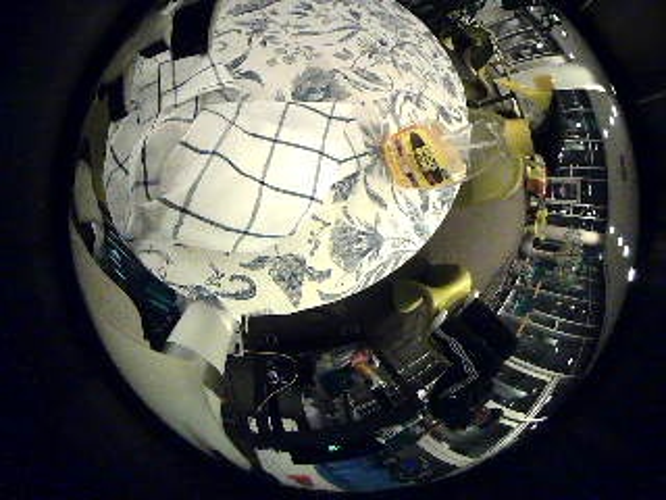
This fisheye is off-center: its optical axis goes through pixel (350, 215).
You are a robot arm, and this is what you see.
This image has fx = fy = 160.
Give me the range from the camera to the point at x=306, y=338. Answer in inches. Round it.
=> Looks like 42in.
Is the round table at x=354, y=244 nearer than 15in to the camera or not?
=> Yes.
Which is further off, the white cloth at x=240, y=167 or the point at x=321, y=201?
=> The point at x=321, y=201 is further away.
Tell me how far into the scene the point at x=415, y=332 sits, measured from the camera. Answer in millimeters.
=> Around 1634mm.
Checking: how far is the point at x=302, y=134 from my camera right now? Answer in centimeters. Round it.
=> Looks like 17cm.
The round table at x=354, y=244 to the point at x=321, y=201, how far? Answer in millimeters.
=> Roughly 88mm in a straight line.
